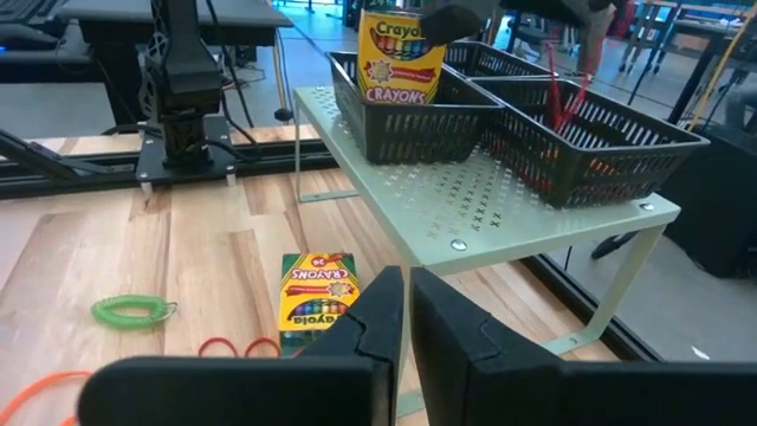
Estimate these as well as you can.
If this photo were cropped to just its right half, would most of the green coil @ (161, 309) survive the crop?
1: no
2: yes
1
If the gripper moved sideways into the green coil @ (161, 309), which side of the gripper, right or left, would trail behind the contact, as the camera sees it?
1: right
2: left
1
